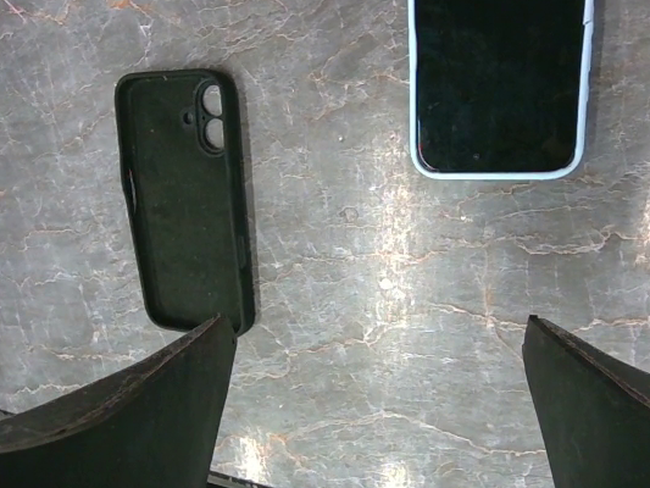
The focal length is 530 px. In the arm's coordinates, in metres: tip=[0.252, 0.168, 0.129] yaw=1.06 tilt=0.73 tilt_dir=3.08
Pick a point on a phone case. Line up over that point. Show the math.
Phone case: pixel (427, 172)
Going straight down, the gripper lands at: (467, 250)
Gap right in the image ≈ -0.018 m
Gap up in the image ≈ 0.038 m
Image right, in the arm's axes = (cos(yaw), sin(yaw)) = (cos(1.06), sin(1.06)) = (0.489, 0.872)
Image up, in the arm's axes = (-sin(yaw), cos(yaw)) = (-0.872, 0.489)
Move = gap right × image right + gap up × image up = -0.018 × (0.489, 0.872) + 0.038 × (-0.872, 0.489) = (-0.042, 0.003) m
Target = tip + move = (0.252, 0.168) + (-0.042, 0.003) = (0.210, 0.171) m
Distance to move = √((-0.042)² + 0.003²) = 0.042 m
Lined up before the move (within 0.02 m)? 0.042 ≥ 0.02, so no
